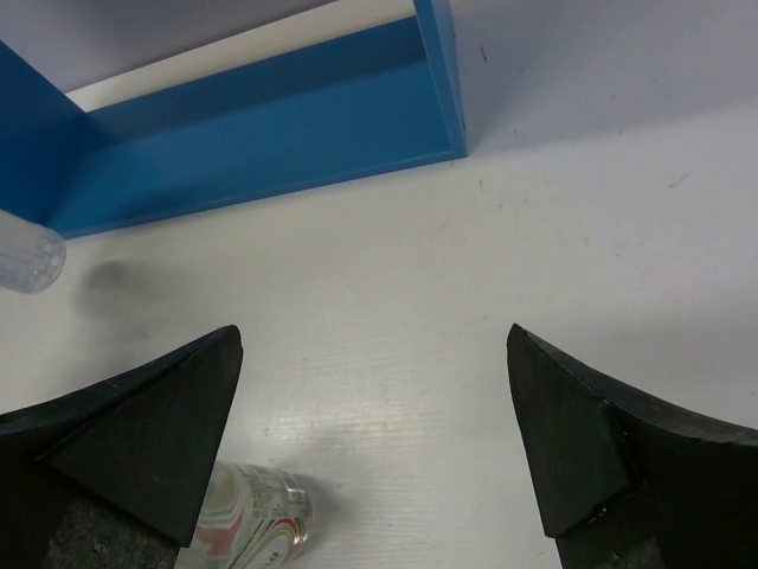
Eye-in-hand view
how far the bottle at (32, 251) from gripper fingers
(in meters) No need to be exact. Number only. 0.42
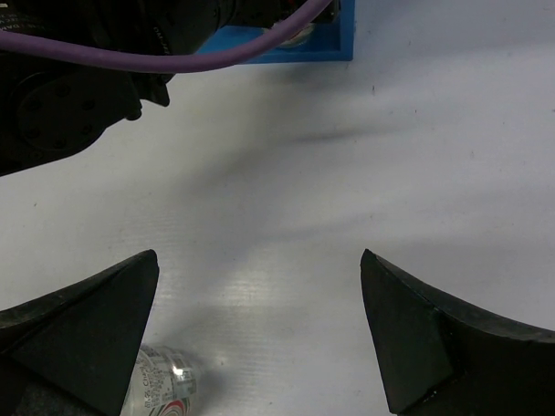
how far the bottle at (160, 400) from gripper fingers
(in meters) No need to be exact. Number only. 0.11
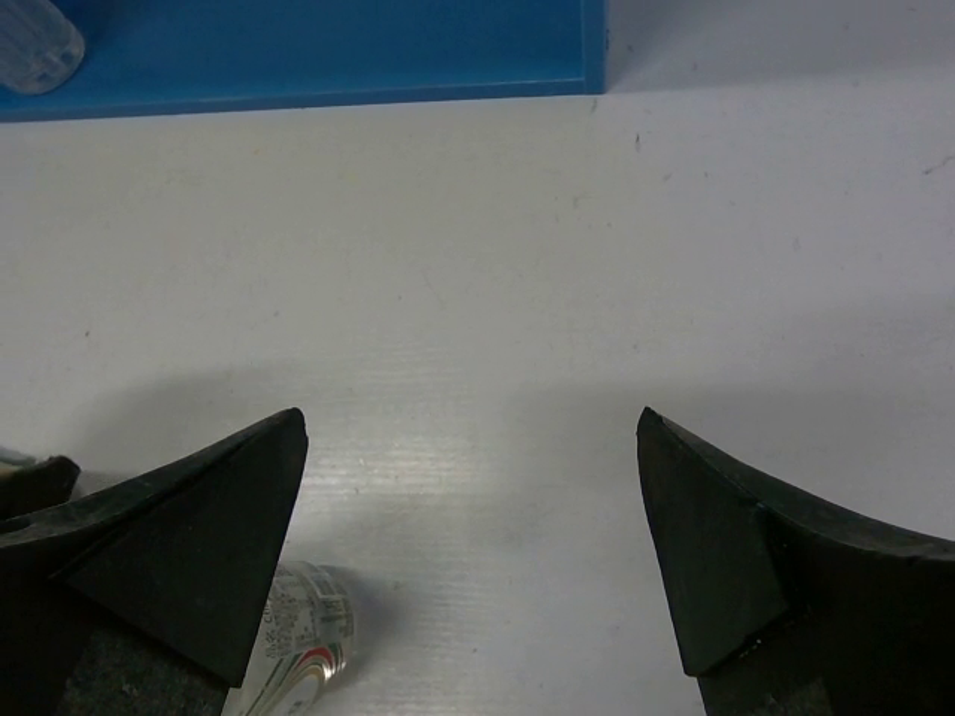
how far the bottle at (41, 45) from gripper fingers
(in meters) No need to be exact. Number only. 0.44
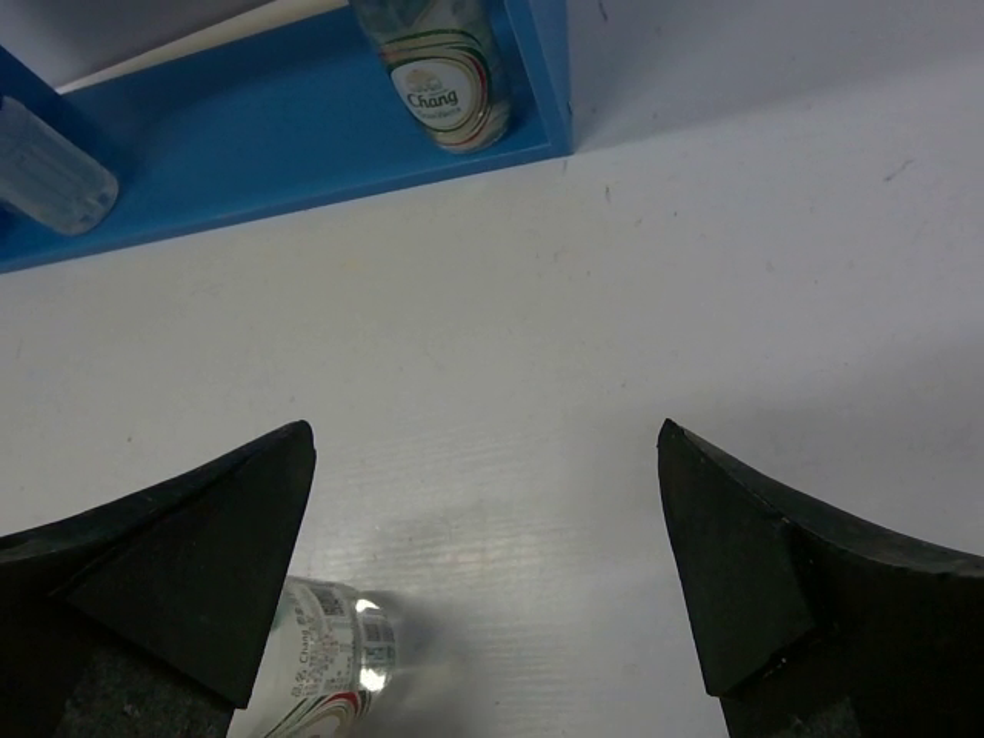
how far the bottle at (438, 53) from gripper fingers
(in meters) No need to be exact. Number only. 0.25
